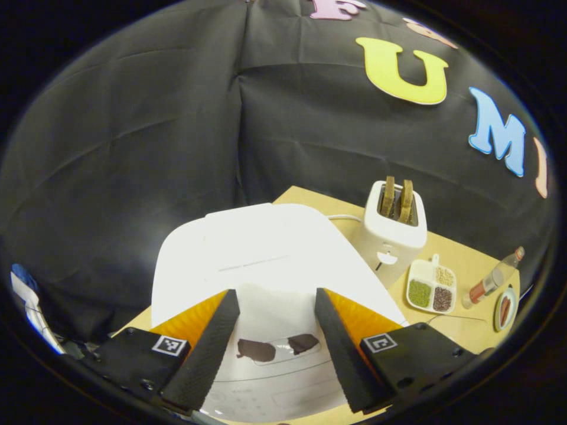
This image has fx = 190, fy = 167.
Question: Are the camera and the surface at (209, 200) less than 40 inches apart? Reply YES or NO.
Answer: YES

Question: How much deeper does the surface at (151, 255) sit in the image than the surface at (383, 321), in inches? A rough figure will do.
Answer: 18 inches

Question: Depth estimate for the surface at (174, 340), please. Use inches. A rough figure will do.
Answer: 2 inches

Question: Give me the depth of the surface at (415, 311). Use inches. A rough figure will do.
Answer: 9 inches

